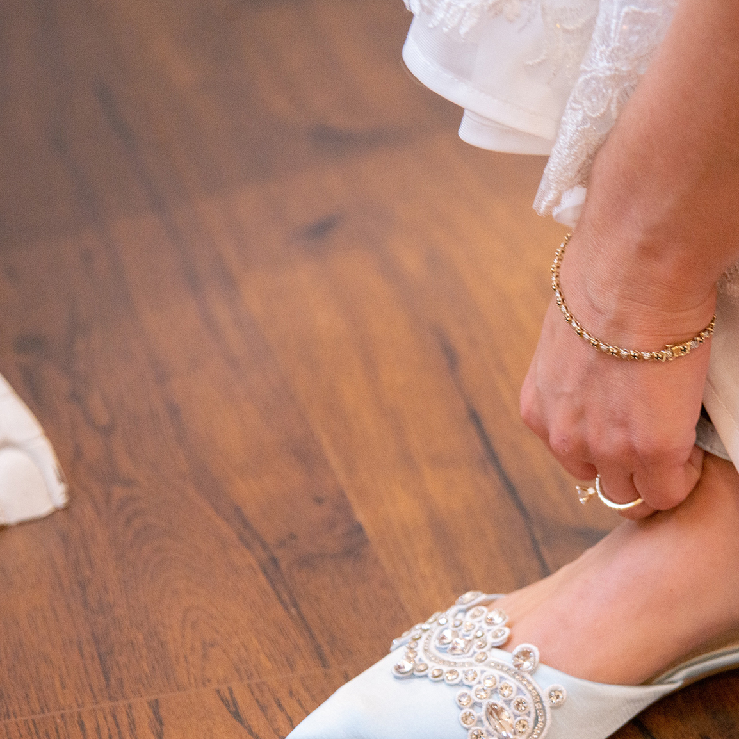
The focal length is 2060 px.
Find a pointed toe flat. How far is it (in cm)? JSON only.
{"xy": [510, 697], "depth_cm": 85.6}
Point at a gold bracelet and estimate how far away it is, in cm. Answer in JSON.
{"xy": [608, 346], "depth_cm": 79.4}
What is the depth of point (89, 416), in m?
1.076
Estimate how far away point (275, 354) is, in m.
1.134
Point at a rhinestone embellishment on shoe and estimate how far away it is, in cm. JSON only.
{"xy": [481, 675], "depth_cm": 86.3}
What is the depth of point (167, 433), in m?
1.066
